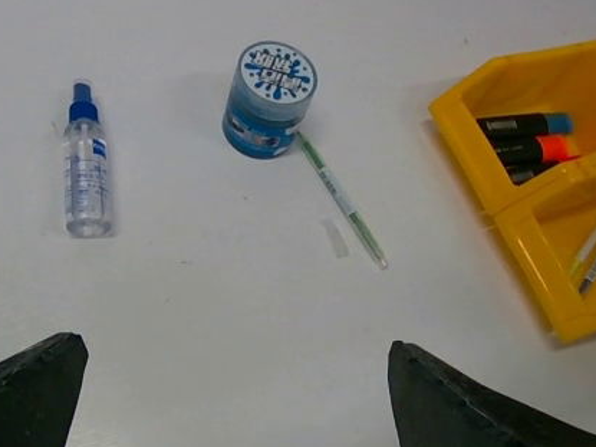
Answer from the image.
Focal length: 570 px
- Which one's further back, the pen at <328, 177> or the bottle at <88, 206>?
- The pen
- With the gripper opened to 5 centimetres, will the bottle at <88, 206> fit between the fingers? (Y/N)
- Y
